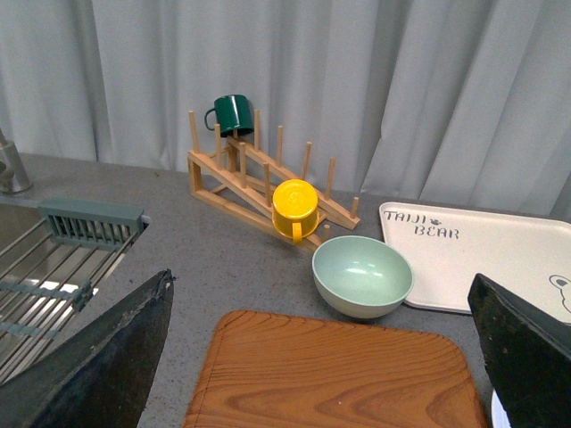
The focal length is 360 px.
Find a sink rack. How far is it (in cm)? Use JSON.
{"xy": [56, 265], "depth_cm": 63.3}
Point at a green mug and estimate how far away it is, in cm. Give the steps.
Pixel: (230, 107)
Opposite edges: (223, 96), (230, 133)
Size in pixels = √((230 - 223)² + (133 - 96)²) = 38 px
Physical size ≈ 7.1 cm
Depth = focal length · physical size / size in pixels = 360 · 7.1 / 38 = 67.3 cm
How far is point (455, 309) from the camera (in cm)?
49.2
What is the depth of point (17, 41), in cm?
69.2
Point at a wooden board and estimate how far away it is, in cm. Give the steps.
Pixel: (278, 370)
Opposite edges: (202, 369), (467, 369)
Size in pixels = 467 - 202 = 265 px
Physical size ≈ 30.5 cm
Depth = focal length · physical size / size in pixels = 360 · 30.5 / 265 = 41.4 cm
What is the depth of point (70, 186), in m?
0.73
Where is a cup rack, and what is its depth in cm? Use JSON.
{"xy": [241, 186], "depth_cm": 63.5}
